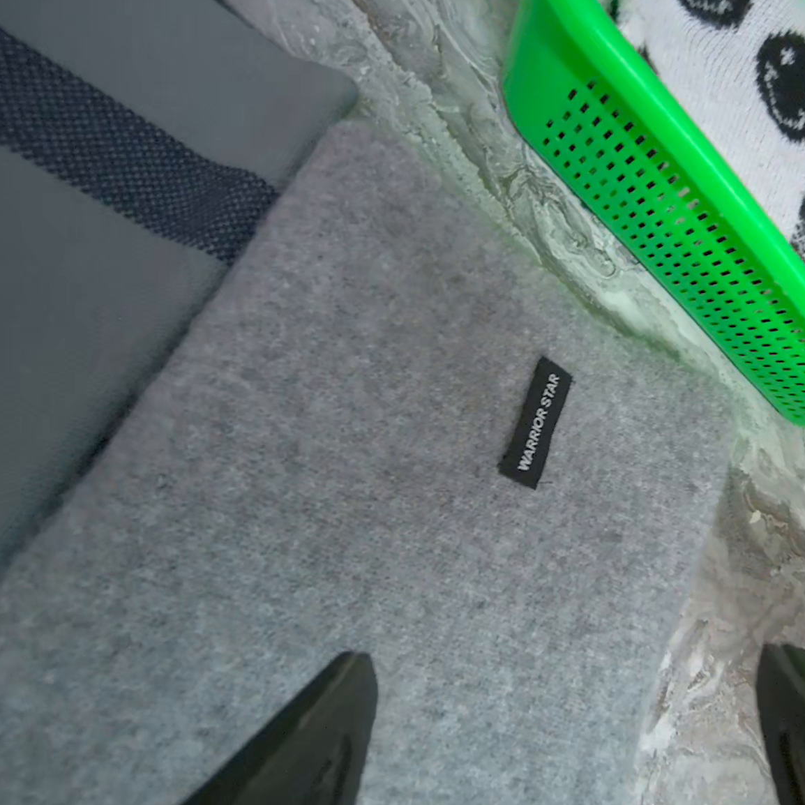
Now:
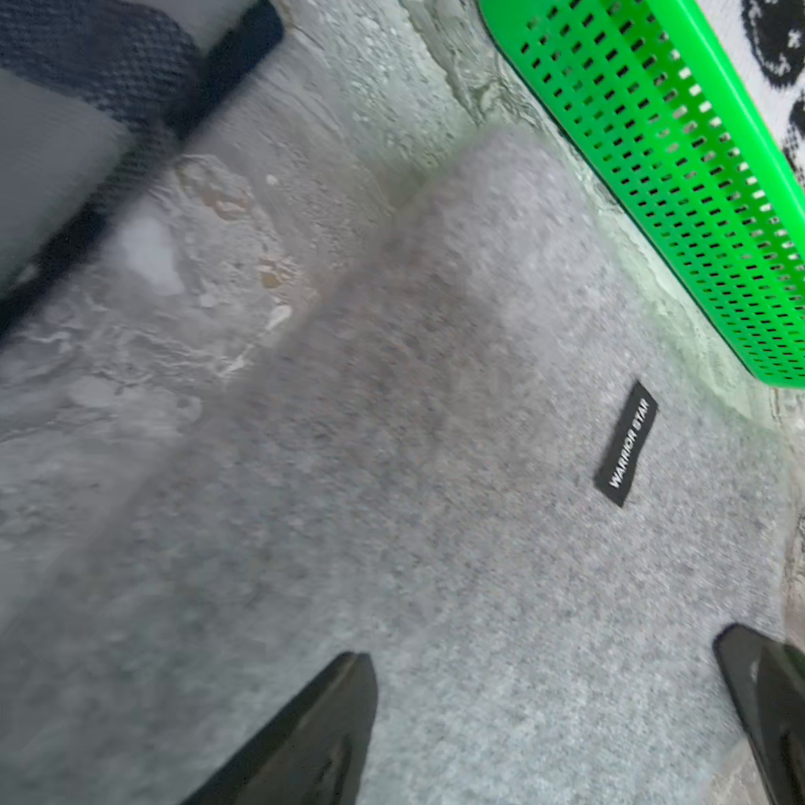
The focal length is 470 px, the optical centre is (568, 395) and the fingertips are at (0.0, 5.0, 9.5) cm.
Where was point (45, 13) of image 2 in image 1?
[174, 183]
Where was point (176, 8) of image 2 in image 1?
[262, 168]
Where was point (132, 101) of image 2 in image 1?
[230, 243]
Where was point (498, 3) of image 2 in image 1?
[522, 107]
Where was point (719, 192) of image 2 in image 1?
[727, 257]
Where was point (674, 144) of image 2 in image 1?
[682, 217]
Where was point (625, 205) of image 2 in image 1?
[645, 265]
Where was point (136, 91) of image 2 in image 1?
[233, 235]
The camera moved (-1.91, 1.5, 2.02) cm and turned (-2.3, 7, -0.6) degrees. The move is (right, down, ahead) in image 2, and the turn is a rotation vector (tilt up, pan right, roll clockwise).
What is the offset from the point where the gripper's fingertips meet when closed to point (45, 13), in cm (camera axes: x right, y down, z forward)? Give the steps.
Same point in image 1: (174, 183)
Lens distortion: small
Without the rotation = (174, 183) rotated by (2.3, -7, 0.6) degrees = (57, 126)
Shift in y = 126 - 13 = 113 px
Pixels from centre = 126 - 395 = -269 px
Depth = (focal length * move down - pixels from centre * move ahead) / shift = (470 * 1.5 - (-269) * 2.02) / 113 = (705 - (-543.38)) / 113 = 1248.38 / 113 = 11.0 cm
Right of the camera: about -12.3 cm
Down from the camera: about -8.4 cm
From the fingertips = (right, down, depth) - fingertips = (-12.3, -8.4, 11.0) - (0.0, 5.0, 9.5) = (-12.3, -13.4, 1.5) cm
If I closed now, would that point be between the fingertips? no
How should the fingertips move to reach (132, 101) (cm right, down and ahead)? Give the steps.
Same point in image 1: (230, 243)
Lens distortion: small
Without the rotation = (230, 243) rotated by (2.3, -7, 0.6) degrees = (130, 200)
Shift in y = 200 - 101 = 99 px
Pixels from centre = 200 - 395 = -195 px
Depth = (focal length * move down - pixels from centre * move ahead) / shift = (470 * 1.5 - (-195) * 2.02) / 99 = (705 - (-393.9)) / 99 = 1098.9 / 99 = 11.1 cm
Right of the camera: about -10.3 cm
Down from the camera: about -6.5 cm
From the fingertips = (right, down, depth) - fingertips = (-10.3, -6.5, 11.1) - (0.0, 5.0, 9.5) = (-10.3, -11.5, 1.6) cm
If I closed now, would that point be between the fingertips? no
